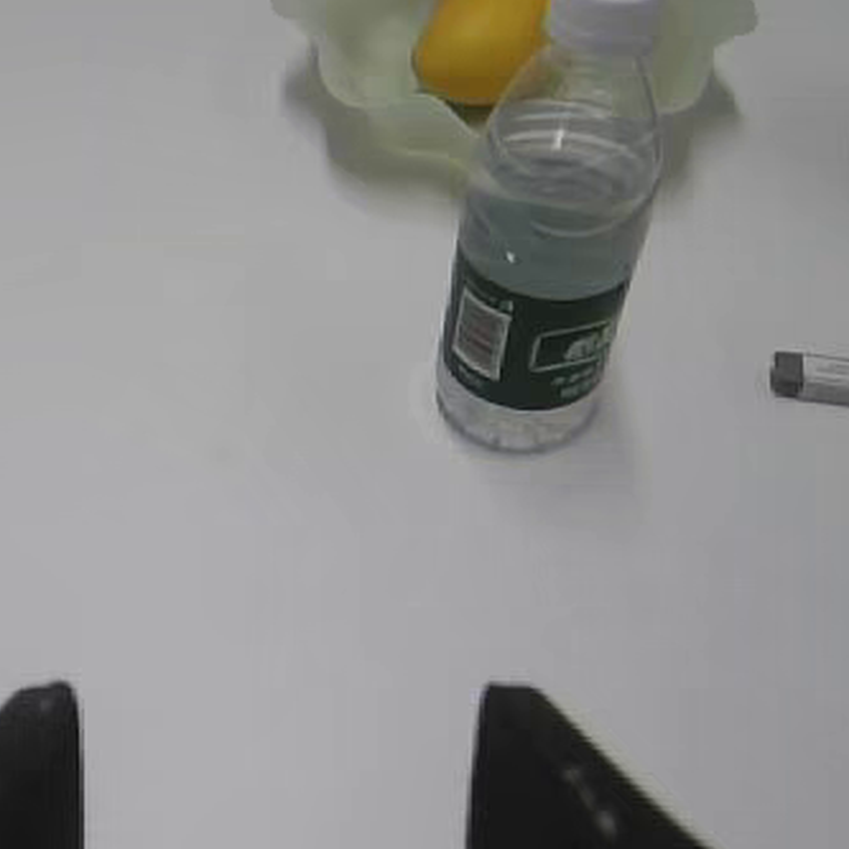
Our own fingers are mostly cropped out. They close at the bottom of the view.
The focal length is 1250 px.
The forward offset of the eraser at (801, 376) from the gripper's fingertips along the tool axis is 34.2 cm.
The lateral offset of the eraser at (801, 376) from the gripper fingertips is 19.9 cm right.
Measured left/right from the fingertips, the bottle at (564, 177) sits 9.0 cm right.
Along the gripper's pointing direction, the bottle at (564, 177) lies ahead of the fingertips by 27.5 cm.
